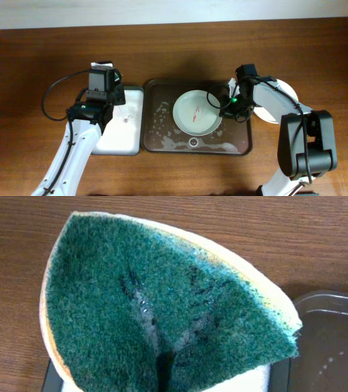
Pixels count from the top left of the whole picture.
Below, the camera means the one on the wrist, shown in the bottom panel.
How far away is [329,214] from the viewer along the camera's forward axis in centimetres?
31.6

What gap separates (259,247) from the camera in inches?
11.98

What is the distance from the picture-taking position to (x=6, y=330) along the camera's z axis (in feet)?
0.897

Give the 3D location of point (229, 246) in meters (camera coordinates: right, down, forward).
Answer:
(0.057, -0.049, 0.305)

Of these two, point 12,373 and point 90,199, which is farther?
point 90,199

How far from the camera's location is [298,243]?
0.306 metres

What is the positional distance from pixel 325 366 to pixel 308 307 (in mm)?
55

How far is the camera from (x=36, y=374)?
0.851ft

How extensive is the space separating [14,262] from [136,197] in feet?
0.508

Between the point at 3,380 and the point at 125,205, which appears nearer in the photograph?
the point at 3,380

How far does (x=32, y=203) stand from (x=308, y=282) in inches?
12.46

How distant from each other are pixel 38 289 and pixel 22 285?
0.019m

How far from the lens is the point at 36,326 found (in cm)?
27.5

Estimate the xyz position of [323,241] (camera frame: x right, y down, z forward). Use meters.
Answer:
(0.153, -0.054, 0.306)

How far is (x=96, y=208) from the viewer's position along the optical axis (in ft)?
1.054

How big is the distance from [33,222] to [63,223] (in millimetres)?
36

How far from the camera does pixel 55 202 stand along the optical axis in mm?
325

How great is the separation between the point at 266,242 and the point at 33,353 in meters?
0.263

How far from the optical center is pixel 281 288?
0.289 meters

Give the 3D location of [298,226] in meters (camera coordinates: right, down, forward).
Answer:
(0.130, -0.070, 0.312)
